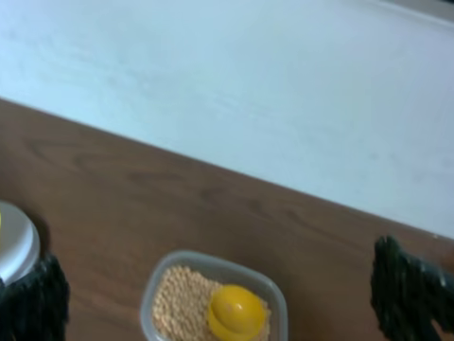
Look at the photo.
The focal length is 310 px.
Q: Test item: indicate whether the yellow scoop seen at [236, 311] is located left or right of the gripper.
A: right
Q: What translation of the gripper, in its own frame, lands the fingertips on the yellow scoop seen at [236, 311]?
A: right: 3.1 cm, down: 23.2 cm and forward: 18.8 cm
